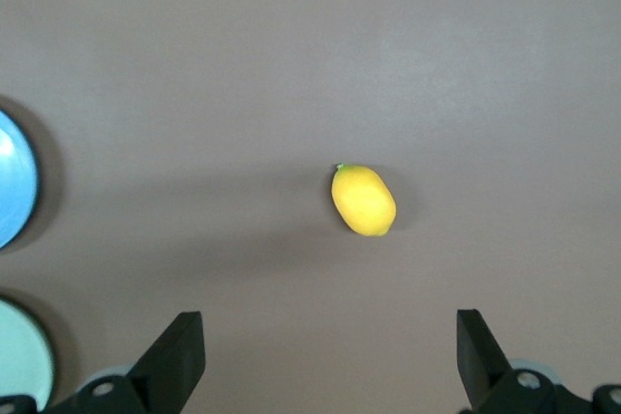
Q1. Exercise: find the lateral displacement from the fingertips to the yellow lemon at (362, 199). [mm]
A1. 17mm right

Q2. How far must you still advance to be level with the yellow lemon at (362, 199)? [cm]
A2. 31cm

